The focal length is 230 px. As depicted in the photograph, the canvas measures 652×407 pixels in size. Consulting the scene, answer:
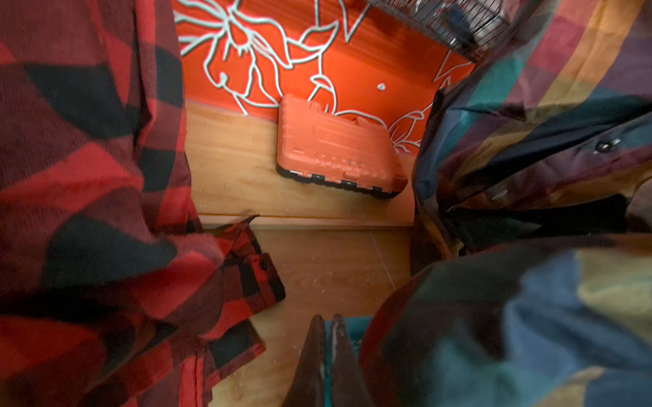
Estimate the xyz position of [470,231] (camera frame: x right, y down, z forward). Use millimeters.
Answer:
(222, 52, 363)

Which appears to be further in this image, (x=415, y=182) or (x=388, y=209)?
(x=388, y=209)

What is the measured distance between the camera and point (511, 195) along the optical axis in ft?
0.975

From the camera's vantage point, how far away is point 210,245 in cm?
14.2

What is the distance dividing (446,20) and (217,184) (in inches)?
16.15

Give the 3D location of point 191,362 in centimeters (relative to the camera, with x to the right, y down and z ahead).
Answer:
(-11.9, 13.4, 19.7)

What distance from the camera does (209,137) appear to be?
15.97 inches

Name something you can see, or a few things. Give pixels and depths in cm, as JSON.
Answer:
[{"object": "orange case", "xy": [335, 148], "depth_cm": 44.0}]

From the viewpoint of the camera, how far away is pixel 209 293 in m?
0.144

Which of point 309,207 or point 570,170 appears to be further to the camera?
point 309,207

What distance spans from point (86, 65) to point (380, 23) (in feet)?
1.507

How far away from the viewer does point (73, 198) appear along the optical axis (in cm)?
9.3

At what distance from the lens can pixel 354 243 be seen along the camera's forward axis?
39.8 centimetres

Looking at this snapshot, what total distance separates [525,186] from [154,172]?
406 millimetres

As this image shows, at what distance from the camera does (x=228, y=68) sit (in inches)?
17.25

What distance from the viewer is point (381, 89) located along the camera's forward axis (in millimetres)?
531

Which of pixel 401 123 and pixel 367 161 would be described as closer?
pixel 367 161

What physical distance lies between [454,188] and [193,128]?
461 millimetres
